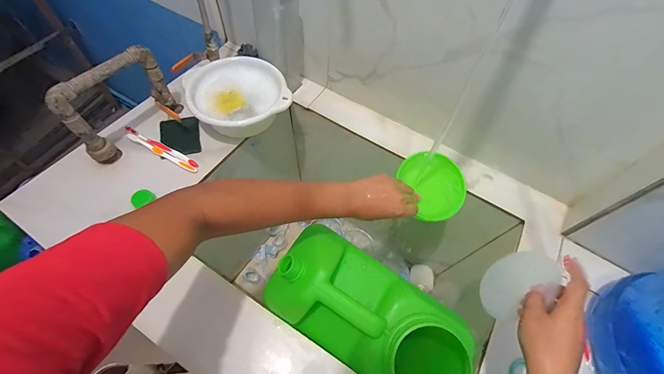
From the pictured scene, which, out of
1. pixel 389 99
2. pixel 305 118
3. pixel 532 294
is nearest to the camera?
pixel 532 294

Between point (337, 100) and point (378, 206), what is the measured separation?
39.4 centimetres

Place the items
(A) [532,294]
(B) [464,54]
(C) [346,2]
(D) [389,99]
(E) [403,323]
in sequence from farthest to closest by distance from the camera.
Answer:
(D) [389,99] → (C) [346,2] → (B) [464,54] → (E) [403,323] → (A) [532,294]

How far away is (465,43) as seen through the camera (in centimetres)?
50.1

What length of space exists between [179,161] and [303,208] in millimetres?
358

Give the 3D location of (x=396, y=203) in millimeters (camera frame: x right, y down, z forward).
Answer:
(96, 25, 447)

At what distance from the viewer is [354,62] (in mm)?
665

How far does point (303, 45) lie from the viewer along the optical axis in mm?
694

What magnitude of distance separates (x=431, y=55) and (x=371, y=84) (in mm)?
159

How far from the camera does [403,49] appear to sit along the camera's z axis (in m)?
0.578

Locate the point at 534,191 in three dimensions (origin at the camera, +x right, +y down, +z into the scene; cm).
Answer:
(41.8, 0.9, 62.0)

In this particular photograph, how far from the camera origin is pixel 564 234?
572 mm

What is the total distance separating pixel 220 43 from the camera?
0.835m

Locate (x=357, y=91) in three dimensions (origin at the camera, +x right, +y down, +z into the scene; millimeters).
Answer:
(61, -226, 715)

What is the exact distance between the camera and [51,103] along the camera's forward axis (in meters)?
0.486

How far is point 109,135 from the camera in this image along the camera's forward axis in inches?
25.56

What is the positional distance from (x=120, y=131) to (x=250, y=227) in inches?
18.62

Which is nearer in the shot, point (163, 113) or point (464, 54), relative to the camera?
point (464, 54)

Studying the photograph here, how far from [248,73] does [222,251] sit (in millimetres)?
504

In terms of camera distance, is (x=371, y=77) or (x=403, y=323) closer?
(x=403, y=323)

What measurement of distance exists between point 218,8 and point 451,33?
1.961 ft

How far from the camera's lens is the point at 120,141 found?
643 millimetres

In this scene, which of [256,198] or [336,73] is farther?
[336,73]
